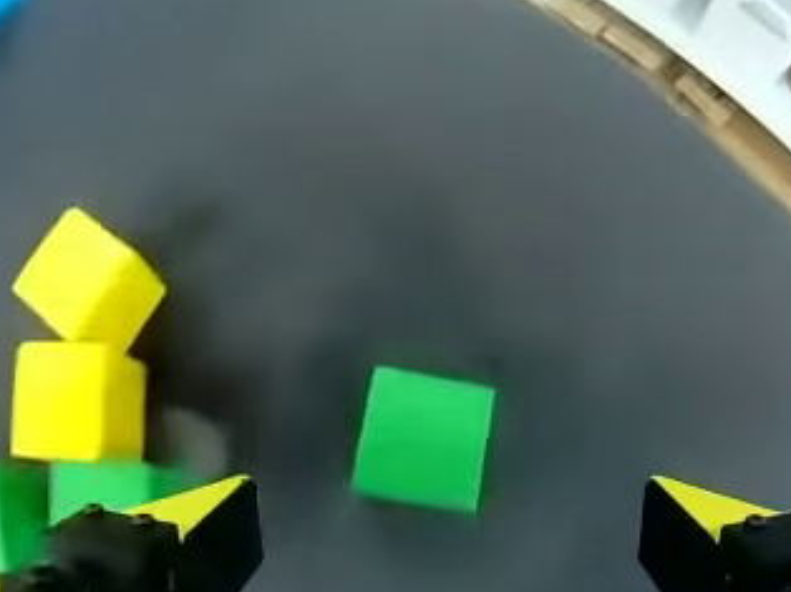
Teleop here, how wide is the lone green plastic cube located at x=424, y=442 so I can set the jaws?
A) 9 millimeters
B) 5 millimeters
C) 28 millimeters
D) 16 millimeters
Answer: C
